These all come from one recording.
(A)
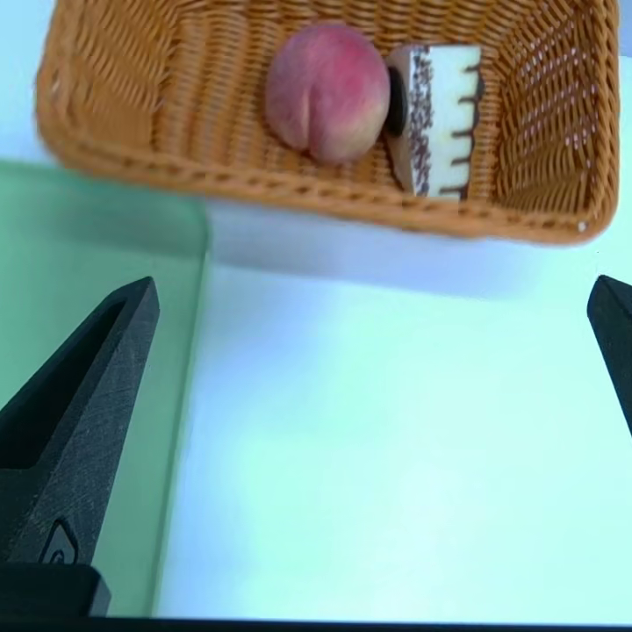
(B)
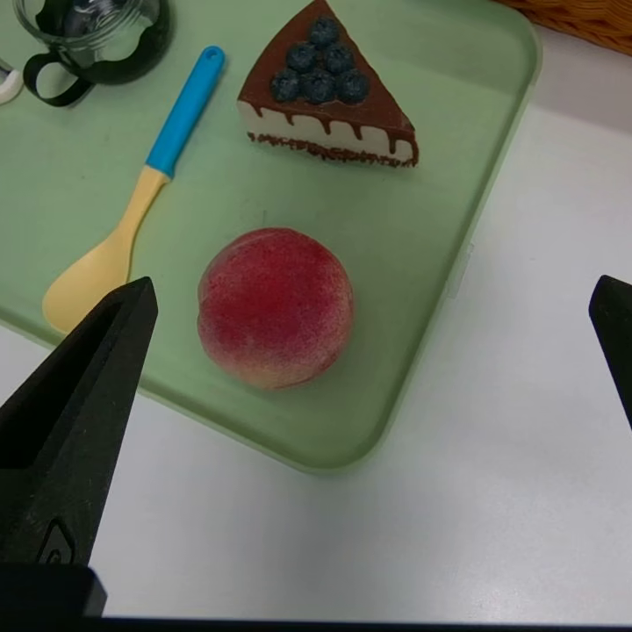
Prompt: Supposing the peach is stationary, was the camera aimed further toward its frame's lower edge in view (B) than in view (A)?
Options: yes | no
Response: no

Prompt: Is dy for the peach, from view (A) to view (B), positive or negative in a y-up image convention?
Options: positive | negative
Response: negative

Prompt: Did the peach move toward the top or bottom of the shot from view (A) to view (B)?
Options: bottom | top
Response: bottom

